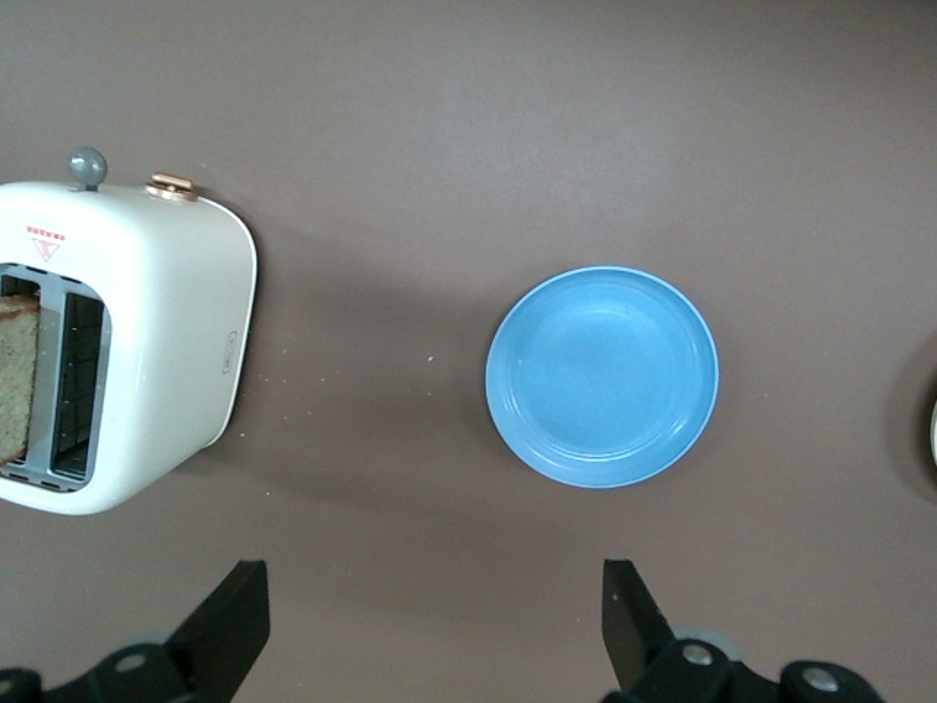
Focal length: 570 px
end effector approach offset of the toaster at pixel [147, 352] = 20.7 centimetres
the toaster at pixel [147, 352] horizontal side vs hand = Left
